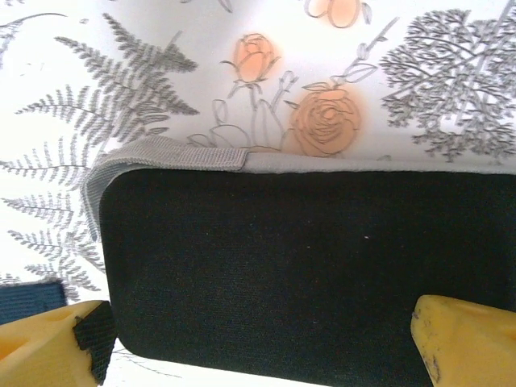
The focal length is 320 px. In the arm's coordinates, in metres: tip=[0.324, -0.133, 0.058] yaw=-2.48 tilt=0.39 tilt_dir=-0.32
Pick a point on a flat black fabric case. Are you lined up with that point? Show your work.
Flat black fabric case: pixel (305, 266)
Going straight down, the gripper lands at: (274, 290)
Gap right in the image ≈ 0.011 m
Gap up in the image ≈ 0.009 m
Image right, in the arm's axes = (cos(yaw), sin(yaw)) = (cos(-2.48), sin(-2.48)) = (-0.789, -0.614)
Image up, in the arm's axes = (-sin(yaw), cos(yaw)) = (0.614, -0.789)
Move = gap right · image right + gap up · image up = 0.011 · (-0.789, -0.614) + 0.009 · (0.614, -0.789) = (-0.003, -0.014) m
Goal = tip + move = (0.324, -0.133) + (-0.003, -0.014) = (0.321, -0.147) m
Length of the move = √((-0.003)² + (-0.014)²) = 0.014 m
Lined up (within 0.02 m)? 0.014 < 0.02, so yes
